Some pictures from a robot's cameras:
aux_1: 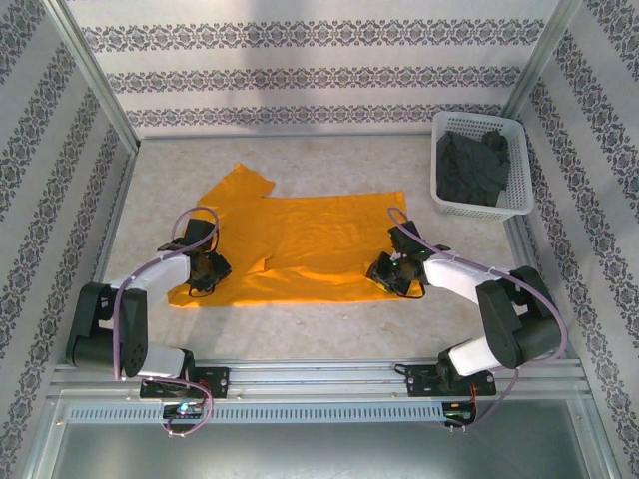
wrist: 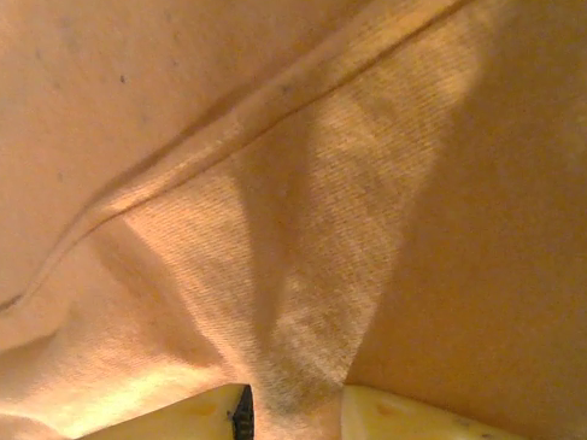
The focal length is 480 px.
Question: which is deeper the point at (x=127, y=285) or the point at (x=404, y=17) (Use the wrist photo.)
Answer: point at (x=127, y=285)

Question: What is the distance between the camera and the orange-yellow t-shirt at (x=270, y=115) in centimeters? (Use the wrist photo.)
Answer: 7.5

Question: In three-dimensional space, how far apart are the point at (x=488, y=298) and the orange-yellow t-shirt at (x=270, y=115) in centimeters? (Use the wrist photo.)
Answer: 4.3

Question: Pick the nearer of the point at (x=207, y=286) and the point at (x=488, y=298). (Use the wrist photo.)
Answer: point at (x=488, y=298)

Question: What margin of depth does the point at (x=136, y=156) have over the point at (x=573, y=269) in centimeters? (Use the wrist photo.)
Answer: 2.9

